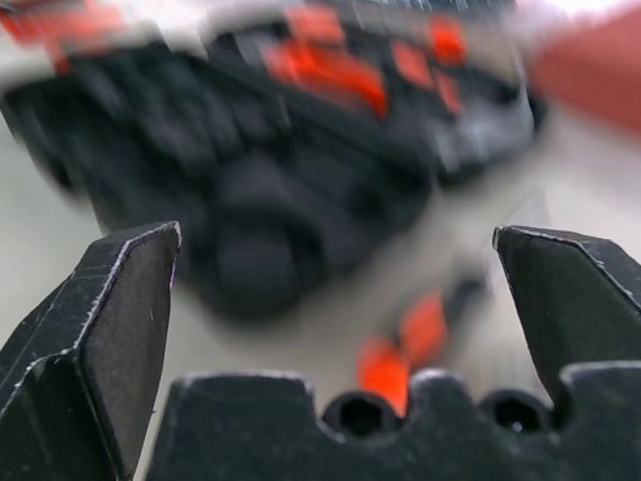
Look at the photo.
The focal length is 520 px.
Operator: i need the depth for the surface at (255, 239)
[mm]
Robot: Approx. 231 millimeters.
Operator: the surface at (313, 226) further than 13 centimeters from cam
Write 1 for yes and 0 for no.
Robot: 1
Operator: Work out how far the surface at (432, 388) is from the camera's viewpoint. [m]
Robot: Approx. 0.053 meters.
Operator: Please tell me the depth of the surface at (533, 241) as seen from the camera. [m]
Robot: Approx. 0.091 meters.
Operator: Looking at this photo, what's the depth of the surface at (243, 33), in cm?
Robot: Approx. 40.4 centimeters.
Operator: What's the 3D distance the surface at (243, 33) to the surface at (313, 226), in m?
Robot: Approx. 0.239 meters.
